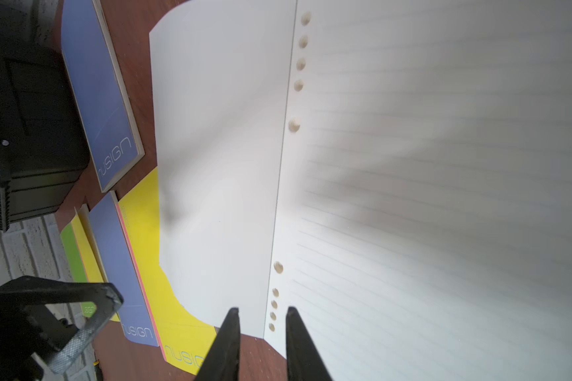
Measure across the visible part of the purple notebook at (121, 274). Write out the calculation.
True span ≈ 21.7 cm
Edges: (100, 201), (141, 343)
Span in the image = √((141 − 100)² + (343 − 201)²) = 148 px
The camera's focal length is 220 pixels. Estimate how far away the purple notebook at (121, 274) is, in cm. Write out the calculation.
Depth = focal length × true span / span in the image = 220 × 21.7 / 148 = 32.3 cm
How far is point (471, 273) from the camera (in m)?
0.090
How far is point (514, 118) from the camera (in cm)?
7.5
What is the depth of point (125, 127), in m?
0.242
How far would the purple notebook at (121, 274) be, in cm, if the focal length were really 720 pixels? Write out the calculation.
Depth = focal length × true span / span in the image = 720 × 21.7 / 148 = 105.6 cm
